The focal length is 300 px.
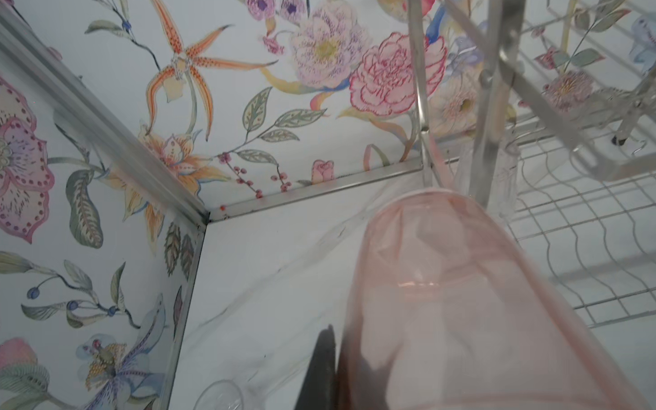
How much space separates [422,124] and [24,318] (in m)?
0.500

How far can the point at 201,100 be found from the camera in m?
0.466

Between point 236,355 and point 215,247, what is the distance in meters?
0.191

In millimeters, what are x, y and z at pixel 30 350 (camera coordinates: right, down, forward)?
(-325, 147, 364)

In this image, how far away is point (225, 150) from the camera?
544 mm

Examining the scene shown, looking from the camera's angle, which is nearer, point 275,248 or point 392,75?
point 392,75

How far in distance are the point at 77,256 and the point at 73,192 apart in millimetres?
81

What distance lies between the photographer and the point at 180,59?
414mm

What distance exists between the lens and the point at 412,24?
282 mm

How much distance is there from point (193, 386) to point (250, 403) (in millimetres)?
94

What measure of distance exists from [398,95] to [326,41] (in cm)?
14.8

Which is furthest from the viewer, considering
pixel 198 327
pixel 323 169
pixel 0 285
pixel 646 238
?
pixel 323 169

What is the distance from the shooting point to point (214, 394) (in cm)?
44.5

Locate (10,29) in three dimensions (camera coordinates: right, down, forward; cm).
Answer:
(-37.0, -19.3, 35.6)

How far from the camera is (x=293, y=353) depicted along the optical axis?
0.441 meters

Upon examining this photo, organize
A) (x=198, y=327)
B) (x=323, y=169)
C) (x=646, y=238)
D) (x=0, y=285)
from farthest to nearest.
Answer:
(x=323, y=169) > (x=198, y=327) > (x=646, y=238) > (x=0, y=285)

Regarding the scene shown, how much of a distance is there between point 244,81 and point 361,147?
23.0cm

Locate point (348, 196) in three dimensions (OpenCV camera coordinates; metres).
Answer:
(0.038, -0.017, 0.557)

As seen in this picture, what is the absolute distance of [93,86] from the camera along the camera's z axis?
43.2 centimetres

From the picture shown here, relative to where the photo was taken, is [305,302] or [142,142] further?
[142,142]

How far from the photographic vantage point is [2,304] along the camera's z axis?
1.129 feet

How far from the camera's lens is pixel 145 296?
520mm

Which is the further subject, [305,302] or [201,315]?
[201,315]
